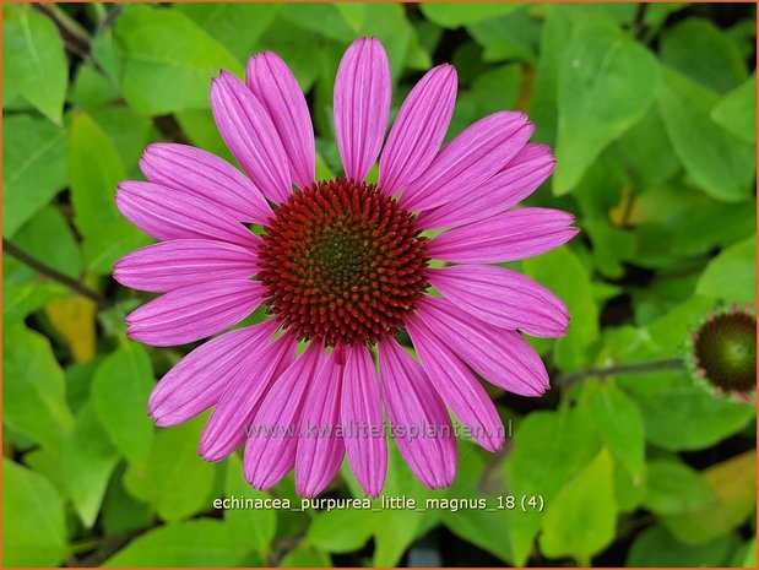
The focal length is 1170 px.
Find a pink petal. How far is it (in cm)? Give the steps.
Pixel: (504, 237)
Edge pixels: (427, 251), (576, 228)
Size in pixels = sqrt((576 - 427)^2 + (251 - 228)^2) = 151 px
Physical size ≈ 2.8 cm
Depth = focal length * physical size / size in pixels = 1170 * 2.8 / 151 = 21.7 cm
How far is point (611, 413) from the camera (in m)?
0.282
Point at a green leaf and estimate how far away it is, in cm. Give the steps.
Pixel: (598, 96)
Edge pixels: (565, 193), (621, 32)
Size in pixels = sqrt((621 - 565)^2 + (193 - 32)^2) = 170 px
Physical size ≈ 4.2 cm
Depth = focal length * physical size / size in pixels = 1170 * 4.2 / 170 = 28.9 cm
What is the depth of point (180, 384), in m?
0.220
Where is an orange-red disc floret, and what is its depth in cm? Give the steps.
Pixel: (342, 262)
Edge pixels: (260, 247), (426, 280)
Size in pixels = sqrt((426 - 260)^2 + (280 - 247)^2) = 169 px
Physical size ≈ 3.3 cm
Depth = focal length * physical size / size in pixels = 1170 * 3.3 / 169 = 22.8 cm
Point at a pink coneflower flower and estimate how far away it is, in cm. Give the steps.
Pixel: (342, 273)
Edge pixels: (129, 332), (570, 218)
Size in pixels = sqrt((570 - 129)^2 + (332 - 218)^2) = 455 px
Physical size ≈ 8.7 cm
Depth = focal length * physical size / size in pixels = 1170 * 8.7 / 455 = 22.4 cm
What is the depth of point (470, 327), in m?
0.223
